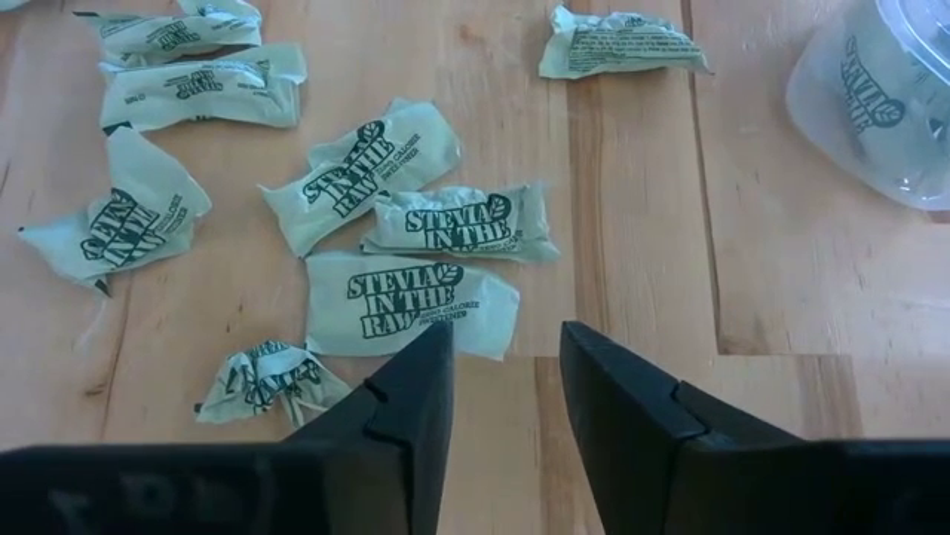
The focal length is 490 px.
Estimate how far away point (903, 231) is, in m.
0.158
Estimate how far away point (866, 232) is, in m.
0.158
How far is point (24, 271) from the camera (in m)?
0.137
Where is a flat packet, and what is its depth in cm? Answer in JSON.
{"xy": [411, 302], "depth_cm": 13.6}
